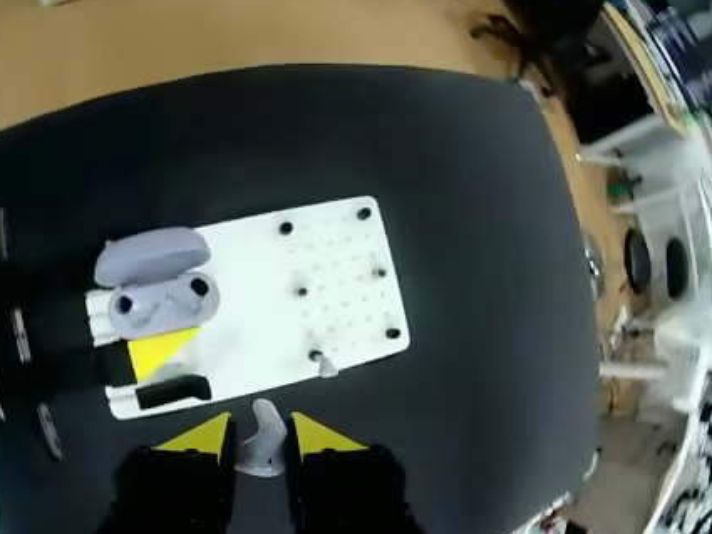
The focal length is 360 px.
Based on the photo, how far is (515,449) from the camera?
398 mm

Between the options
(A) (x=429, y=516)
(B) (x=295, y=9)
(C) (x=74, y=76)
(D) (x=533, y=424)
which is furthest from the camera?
(B) (x=295, y=9)

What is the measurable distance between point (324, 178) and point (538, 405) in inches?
15.94

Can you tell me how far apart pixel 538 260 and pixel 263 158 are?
37.3cm

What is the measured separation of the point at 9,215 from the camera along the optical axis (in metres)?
0.23

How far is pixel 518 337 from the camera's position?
0.41 metres

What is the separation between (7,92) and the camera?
2.578ft

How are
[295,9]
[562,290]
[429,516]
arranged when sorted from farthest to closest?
[295,9]
[562,290]
[429,516]

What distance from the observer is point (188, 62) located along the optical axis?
3.500 feet

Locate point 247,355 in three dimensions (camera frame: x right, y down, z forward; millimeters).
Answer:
(-95, 79, 298)

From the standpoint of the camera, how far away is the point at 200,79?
32.9 centimetres

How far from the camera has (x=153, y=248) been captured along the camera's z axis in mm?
117

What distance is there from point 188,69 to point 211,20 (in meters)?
0.30

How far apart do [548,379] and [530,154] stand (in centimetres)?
31.9

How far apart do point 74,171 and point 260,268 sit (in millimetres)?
225

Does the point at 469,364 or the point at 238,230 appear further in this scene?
the point at 469,364

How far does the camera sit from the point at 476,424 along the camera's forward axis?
14.89 inches

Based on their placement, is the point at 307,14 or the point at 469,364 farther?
the point at 307,14

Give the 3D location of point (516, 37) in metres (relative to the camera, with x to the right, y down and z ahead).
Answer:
(0.996, -1.286, 1.560)

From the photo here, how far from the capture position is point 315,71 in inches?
14.76

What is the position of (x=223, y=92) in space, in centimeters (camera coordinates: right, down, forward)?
(-13.3, -19.4, 33.5)

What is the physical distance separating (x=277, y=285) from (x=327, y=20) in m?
1.47

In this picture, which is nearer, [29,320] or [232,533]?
[29,320]
